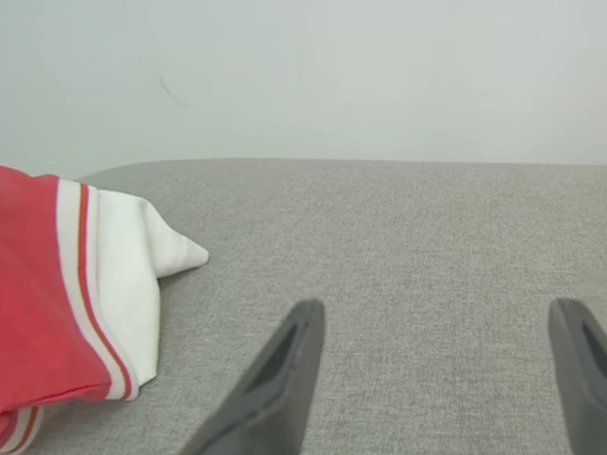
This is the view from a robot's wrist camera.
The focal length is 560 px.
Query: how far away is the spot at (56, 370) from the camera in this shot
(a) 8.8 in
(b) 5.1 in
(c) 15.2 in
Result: (a) 8.8 in
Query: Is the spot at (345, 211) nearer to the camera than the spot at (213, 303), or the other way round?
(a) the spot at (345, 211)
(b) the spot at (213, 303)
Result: (b) the spot at (213, 303)
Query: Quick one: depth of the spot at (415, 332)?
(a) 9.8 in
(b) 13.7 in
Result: (a) 9.8 in
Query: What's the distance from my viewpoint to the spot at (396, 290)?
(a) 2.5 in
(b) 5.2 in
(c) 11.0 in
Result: (c) 11.0 in
